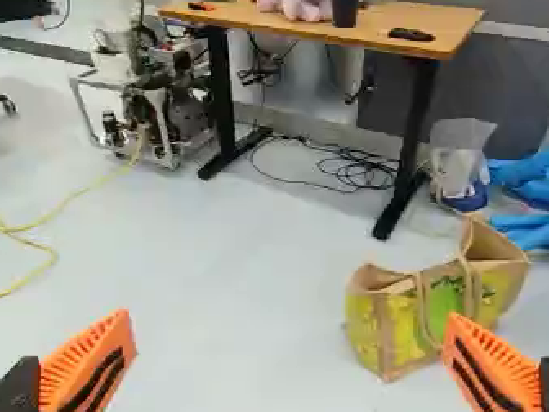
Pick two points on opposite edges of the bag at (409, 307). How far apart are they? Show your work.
True size ≈ 51.6 cm
Edges: (348, 337), (523, 253)
Size in pixels = √((523 - 348)² + (337 - 253)²) = 194 px
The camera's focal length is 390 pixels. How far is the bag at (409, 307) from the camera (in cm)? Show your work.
Depth = focal length × true size / size in pixels = 390 × 51.6 / 194 = 103.7 cm
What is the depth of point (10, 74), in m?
3.01
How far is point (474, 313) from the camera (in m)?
1.11
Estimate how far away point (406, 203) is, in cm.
167.5
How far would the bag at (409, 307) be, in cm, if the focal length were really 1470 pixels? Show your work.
Depth = focal length × true size / size in pixels = 1470 × 51.6 / 194 = 391.0 cm
